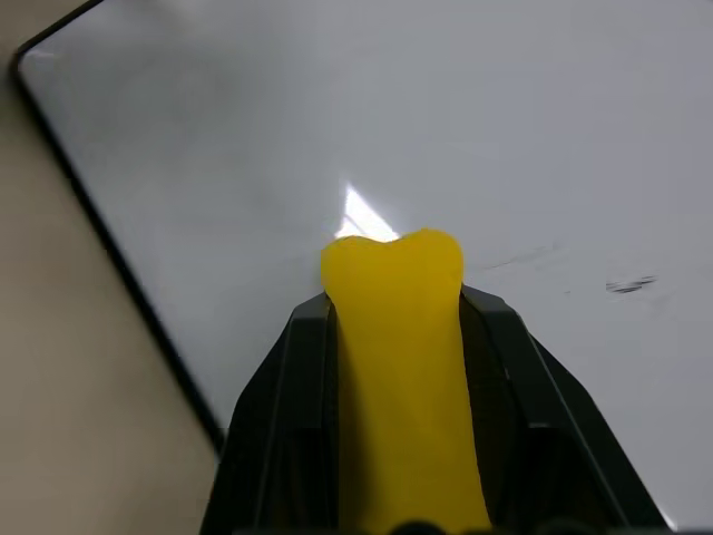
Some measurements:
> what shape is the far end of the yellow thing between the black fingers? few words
two rounded lobes with a shallow dip
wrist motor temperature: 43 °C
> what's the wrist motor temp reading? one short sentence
The wrist motor temperature reads 43 °C.
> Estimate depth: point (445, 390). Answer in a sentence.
From the lens, point (445, 390) is about 85 millimetres away.
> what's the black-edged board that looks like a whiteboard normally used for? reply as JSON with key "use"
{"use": "writing and drawing with dry-erase markers"}
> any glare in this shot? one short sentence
Yes, there's a bright reflection on the glossy surface just beyond the tip of the yellow piece.
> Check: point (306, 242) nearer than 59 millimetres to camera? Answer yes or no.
no
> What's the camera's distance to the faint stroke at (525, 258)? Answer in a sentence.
The faint stroke at (525, 258) appears at a camera distance of 115 millimetres.
